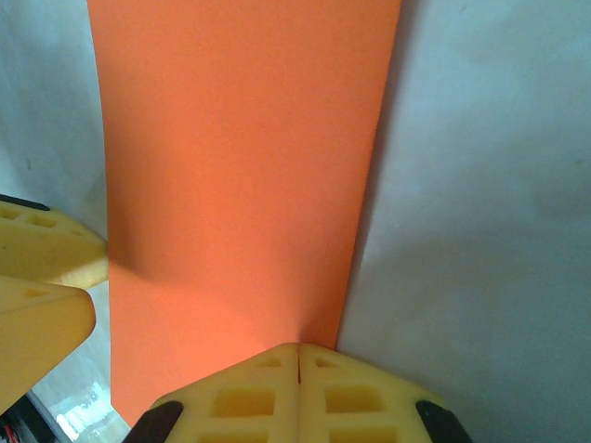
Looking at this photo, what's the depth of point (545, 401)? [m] Roughly 0.061 metres.
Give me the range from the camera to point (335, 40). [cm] It's about 6.8 centimetres away.
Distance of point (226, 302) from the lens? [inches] About 4.2 inches.
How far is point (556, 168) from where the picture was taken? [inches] That's 2.1 inches.
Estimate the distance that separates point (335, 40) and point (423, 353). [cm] Straight line: 6.3 centimetres.
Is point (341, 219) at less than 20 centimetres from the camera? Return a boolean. True
